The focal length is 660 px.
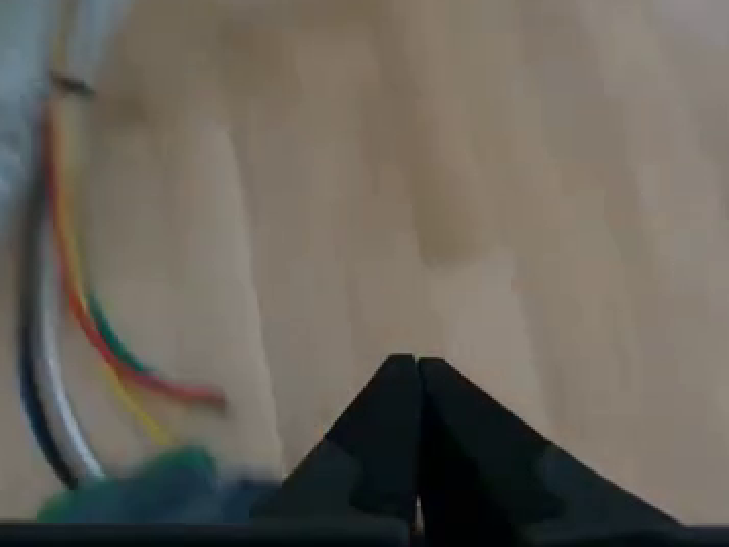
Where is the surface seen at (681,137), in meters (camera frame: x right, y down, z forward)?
(0.180, -0.077, 0.380)

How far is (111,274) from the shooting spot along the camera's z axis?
1.089ft

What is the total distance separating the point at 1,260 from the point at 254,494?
0.177m

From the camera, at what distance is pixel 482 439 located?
0.075 meters

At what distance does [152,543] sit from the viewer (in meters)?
0.035

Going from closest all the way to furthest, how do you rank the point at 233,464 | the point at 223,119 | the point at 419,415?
the point at 419,415 < the point at 233,464 < the point at 223,119

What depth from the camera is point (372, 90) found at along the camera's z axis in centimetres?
37.7

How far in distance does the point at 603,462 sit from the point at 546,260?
0.104 meters

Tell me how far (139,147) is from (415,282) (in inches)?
6.49

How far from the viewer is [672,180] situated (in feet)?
1.215

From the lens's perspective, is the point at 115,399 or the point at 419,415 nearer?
the point at 419,415

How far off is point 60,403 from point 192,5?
0.775 feet

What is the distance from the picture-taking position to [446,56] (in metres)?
0.388

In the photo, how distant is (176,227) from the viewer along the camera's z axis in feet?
1.123

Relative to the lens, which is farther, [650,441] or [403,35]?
[403,35]

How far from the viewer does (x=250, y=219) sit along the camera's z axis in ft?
1.136

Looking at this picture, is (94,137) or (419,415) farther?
(94,137)

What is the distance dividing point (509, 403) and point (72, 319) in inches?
8.59

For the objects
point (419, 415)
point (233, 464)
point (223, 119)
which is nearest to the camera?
point (419, 415)

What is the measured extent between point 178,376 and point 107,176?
0.116m

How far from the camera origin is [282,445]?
12.22 inches

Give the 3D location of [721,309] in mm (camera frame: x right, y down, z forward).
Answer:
(186, 19, 347)

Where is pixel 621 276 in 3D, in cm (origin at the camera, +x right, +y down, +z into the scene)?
(13.5, 0.2, 35.0)
